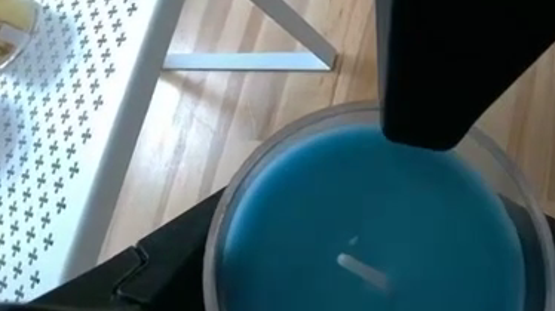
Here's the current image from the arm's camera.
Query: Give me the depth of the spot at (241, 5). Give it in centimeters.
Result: 48.2 centimetres
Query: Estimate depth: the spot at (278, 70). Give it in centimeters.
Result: 42.1 centimetres
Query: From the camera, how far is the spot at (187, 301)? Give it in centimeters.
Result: 7.2 centimetres
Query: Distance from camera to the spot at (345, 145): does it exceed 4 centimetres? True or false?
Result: true
